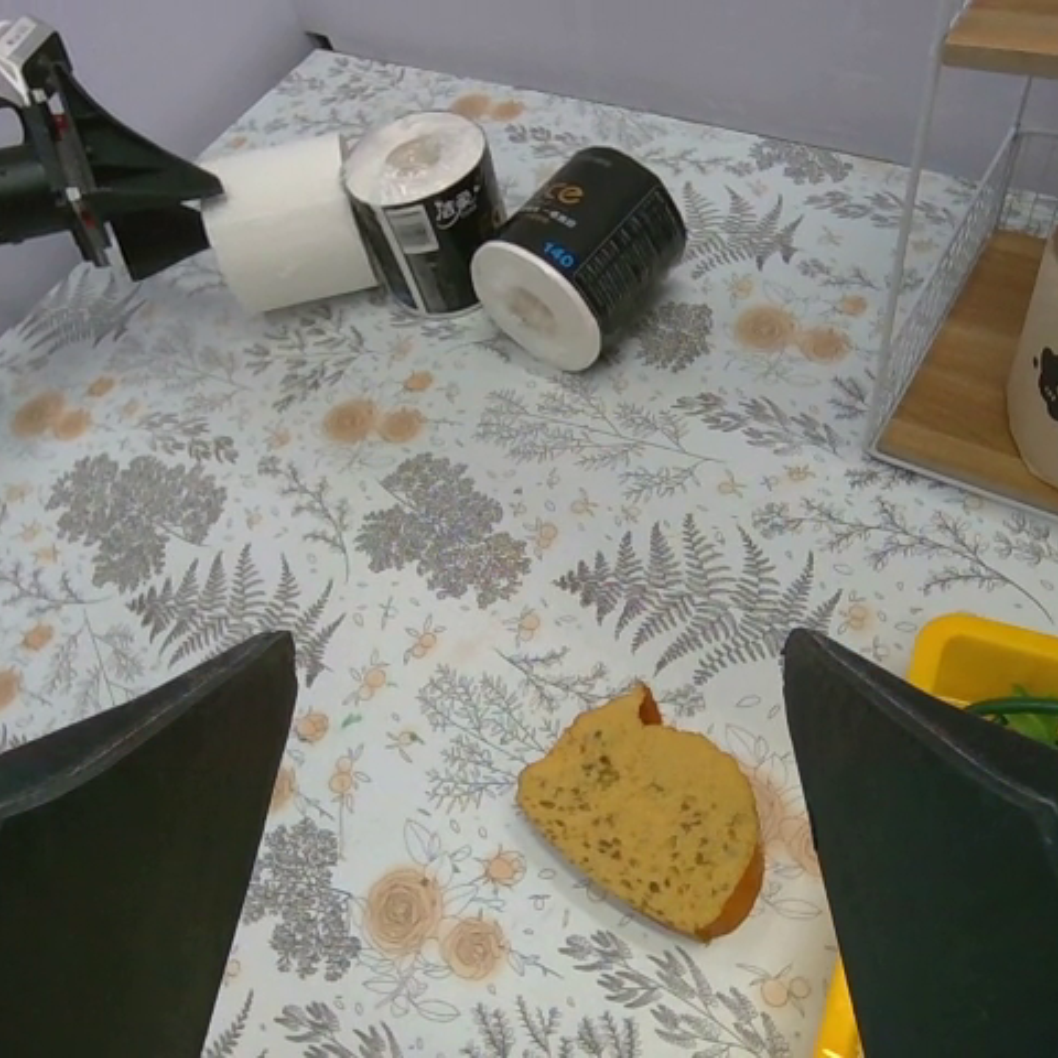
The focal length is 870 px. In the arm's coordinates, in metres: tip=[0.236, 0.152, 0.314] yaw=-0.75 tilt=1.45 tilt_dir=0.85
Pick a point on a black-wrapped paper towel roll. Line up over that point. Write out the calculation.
Black-wrapped paper towel roll: at (571, 265)
Spot straight below the gripper: (681, 922)
Error right in the picture ≈ -0.029 m
Error up in the picture ≈ 0.346 m
Picture right, in the arm's axes = (cos(yaw), sin(yaw)) = (cos(-0.75), sin(-0.75)) = (0.732, -0.682)
Picture up, in the arm's axes = (-sin(yaw), cos(yaw)) = (0.682, 0.732)
Move = error right * picture right + error up * picture up = -0.029 * (0.732, -0.682) + 0.346 * (0.682, 0.732) = (0.215, 0.273) m
Target = tip + move = (0.236, 0.152) + (0.215, 0.273) = (0.451, 0.425) m
Length of the move = sqrt(0.215^2 + 0.273^2) = 0.347 m
Already lined up (within 0.02 m)? 0.347 >= 0.02, so no
